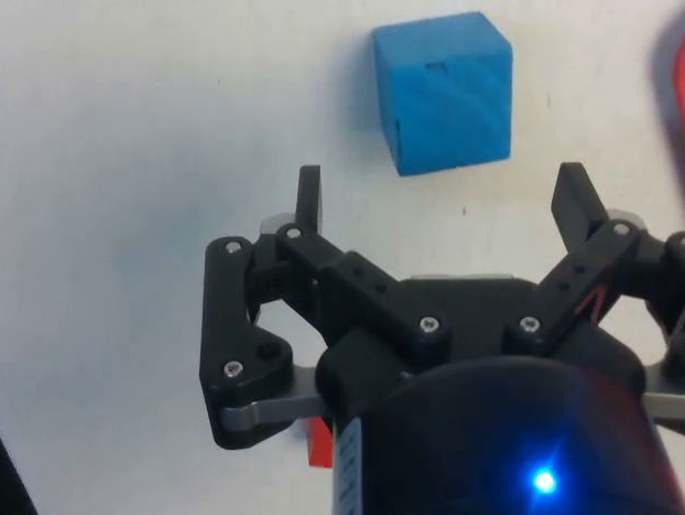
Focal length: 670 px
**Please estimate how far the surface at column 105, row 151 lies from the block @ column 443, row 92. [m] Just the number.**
0.168

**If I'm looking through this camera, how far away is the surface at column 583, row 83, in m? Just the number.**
0.328

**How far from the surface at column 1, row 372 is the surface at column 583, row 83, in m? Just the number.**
0.365

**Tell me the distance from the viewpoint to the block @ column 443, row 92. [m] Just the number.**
0.271

